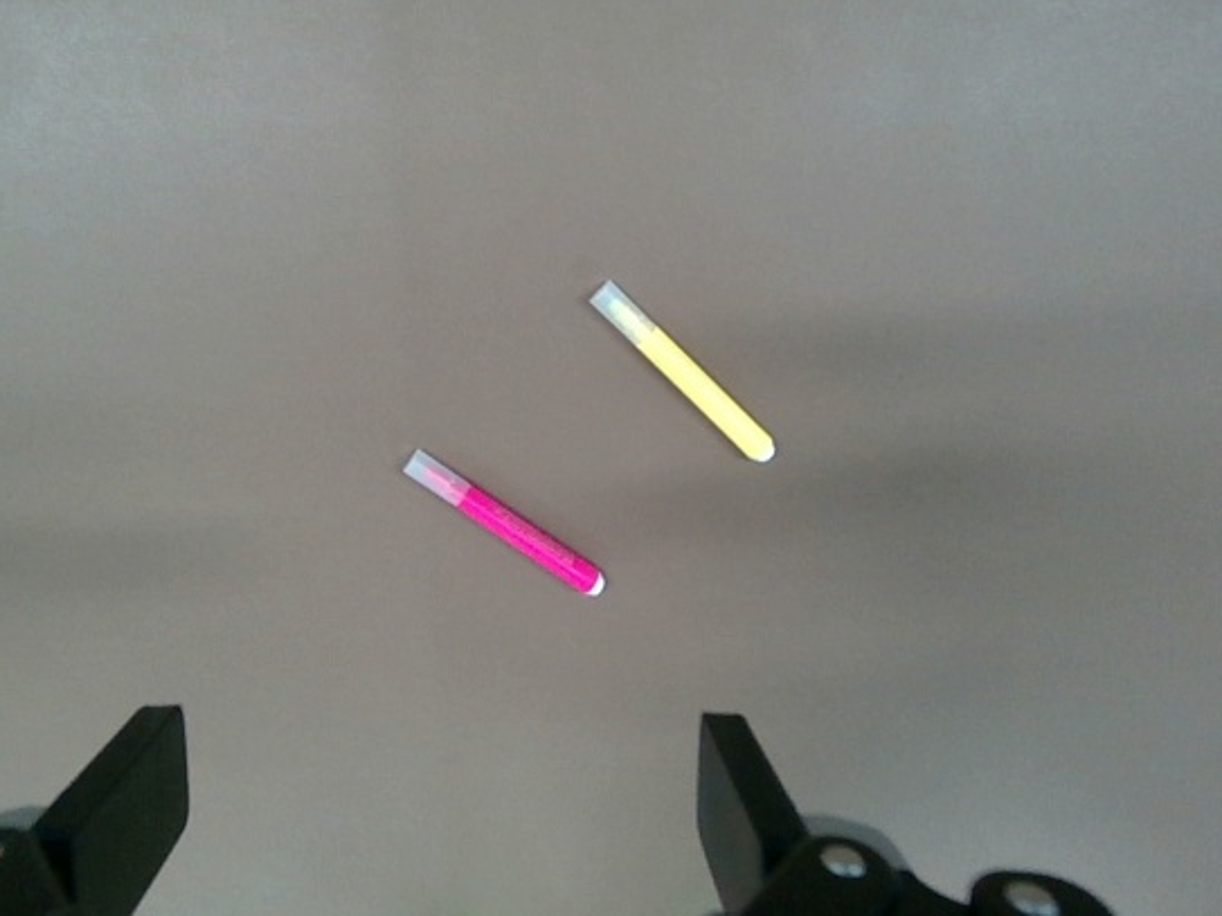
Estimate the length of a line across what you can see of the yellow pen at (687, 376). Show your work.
Actual span ≈ 13.1 cm
Edge pixels: (599, 289), (768, 457)
Span in pixels = √((768 − 599)² + (457 − 289)²) = 238 px
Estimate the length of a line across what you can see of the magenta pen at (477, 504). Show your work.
Actual span ≈ 13.2 cm
Edge pixels: (410, 459), (602, 589)
Span in pixels = √((602 − 410)² + (589 − 459)²) = 232 px
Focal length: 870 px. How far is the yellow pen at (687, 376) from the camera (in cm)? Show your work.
Depth = focal length × actual span ÷ span in pixels = 870 × 13.1 ÷ 238 = 47.9 cm
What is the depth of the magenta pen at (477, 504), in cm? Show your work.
Depth = focal length × actual span ÷ span in pixels = 870 × 13.2 ÷ 232 = 49.5 cm
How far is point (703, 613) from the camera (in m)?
0.511
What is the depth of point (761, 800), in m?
0.118
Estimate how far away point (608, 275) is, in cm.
45.7
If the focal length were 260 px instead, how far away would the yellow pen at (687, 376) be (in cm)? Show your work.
Depth = focal length × actual span ÷ span in pixels = 260 × 13.1 ÷ 238 = 14.3 cm
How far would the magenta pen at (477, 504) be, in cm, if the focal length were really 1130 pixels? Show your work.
Depth = focal length × actual span ÷ span in pixels = 1130 × 13.2 ÷ 232 = 64.3 cm
